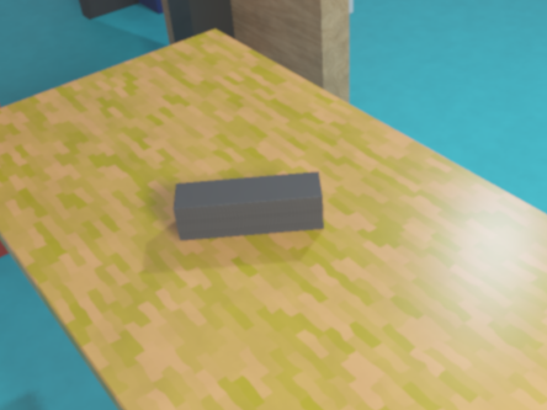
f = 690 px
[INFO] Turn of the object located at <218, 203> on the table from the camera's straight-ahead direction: 89 deg
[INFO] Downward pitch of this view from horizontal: 38 deg
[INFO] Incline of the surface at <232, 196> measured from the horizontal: 0 deg
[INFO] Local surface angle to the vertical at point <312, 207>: 0 deg
